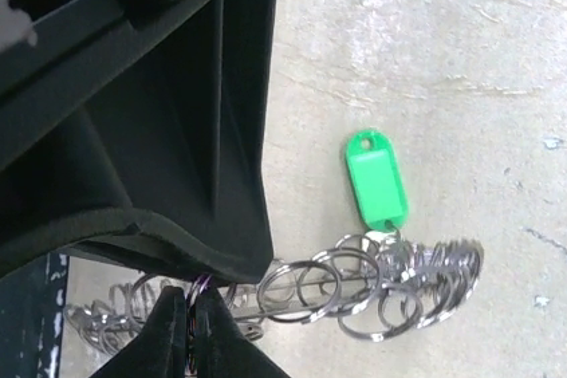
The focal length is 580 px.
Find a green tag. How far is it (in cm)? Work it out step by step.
Position in the image: (375, 180)
Endpoints: (362, 130), (390, 232)
Size in pixels = sqrt((390 - 362)^2 + (232 - 130)^2) = 106 px
True size: about 5.0 cm
Depth = focal length * true size / size in pixels = 580 * 5.0 / 106 = 27.4 cm
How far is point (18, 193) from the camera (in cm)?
7.2
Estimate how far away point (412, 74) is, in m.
0.269
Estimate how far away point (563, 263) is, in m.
0.257
